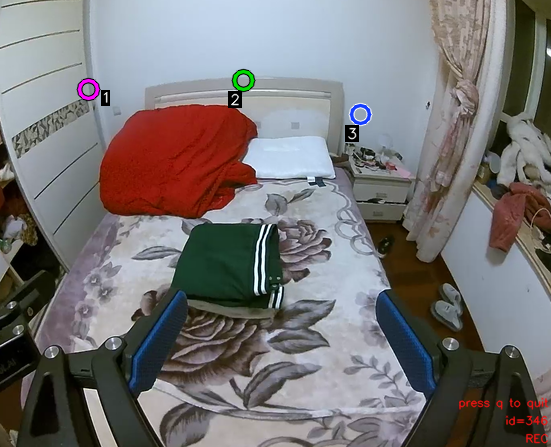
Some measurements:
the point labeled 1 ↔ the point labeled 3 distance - 2.1 meters.
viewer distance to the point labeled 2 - 1.4 meters.
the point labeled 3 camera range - 1.7 meters.
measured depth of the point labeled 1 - 1.2 meters.
